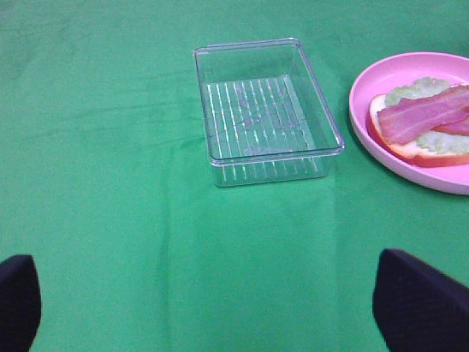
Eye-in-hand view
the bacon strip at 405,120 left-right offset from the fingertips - 21.9 cm to the right
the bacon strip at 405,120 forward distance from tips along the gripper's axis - 34.3 cm
